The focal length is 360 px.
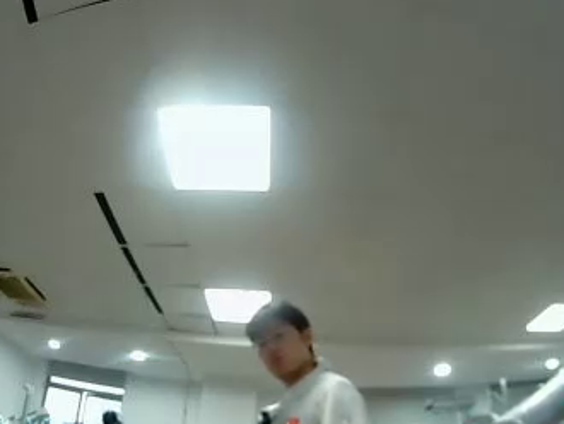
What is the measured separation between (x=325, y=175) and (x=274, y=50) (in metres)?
0.809

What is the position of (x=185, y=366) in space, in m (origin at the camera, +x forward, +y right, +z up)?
(4.322, -1.293, -1.986)

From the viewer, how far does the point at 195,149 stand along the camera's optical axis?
192.4 centimetres

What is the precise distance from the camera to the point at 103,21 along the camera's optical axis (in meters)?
1.393

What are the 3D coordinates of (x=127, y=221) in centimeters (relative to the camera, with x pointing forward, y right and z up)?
(243.5, -110.3, -3.4)

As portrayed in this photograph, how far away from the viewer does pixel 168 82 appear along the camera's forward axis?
1678 millimetres

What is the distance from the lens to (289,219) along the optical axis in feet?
7.814

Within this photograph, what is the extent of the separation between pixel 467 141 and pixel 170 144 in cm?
161.5

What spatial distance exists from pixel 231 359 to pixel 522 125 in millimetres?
3848

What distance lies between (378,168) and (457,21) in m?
0.962

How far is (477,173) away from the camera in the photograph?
196.0 cm

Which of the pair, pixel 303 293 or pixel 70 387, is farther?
pixel 70 387

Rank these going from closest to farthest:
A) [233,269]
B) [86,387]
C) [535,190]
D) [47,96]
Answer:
1. [47,96]
2. [535,190]
3. [233,269]
4. [86,387]

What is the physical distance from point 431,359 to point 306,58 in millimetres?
3781

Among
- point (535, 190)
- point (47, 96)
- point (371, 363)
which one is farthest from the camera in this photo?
point (371, 363)

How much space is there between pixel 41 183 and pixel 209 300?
178.5cm

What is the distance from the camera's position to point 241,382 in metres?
4.572

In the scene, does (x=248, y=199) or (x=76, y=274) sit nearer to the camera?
(x=248, y=199)

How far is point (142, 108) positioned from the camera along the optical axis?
1.779 m

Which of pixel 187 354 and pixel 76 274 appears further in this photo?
pixel 187 354

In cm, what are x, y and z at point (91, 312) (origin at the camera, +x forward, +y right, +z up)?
(352.2, -213.5, -102.1)

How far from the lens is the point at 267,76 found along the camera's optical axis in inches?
65.04

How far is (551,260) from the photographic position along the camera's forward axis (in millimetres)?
2489
